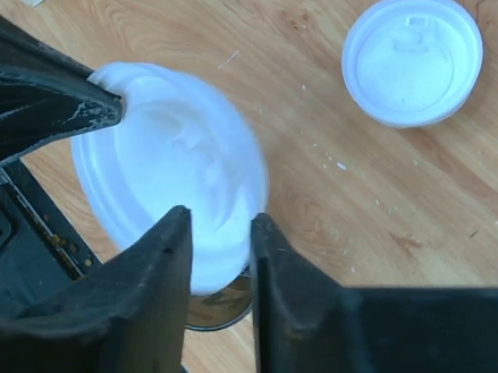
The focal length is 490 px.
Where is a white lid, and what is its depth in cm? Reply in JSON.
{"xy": [412, 54], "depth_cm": 34.0}
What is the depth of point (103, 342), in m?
0.067
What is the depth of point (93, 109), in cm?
18.6
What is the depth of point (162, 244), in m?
0.113
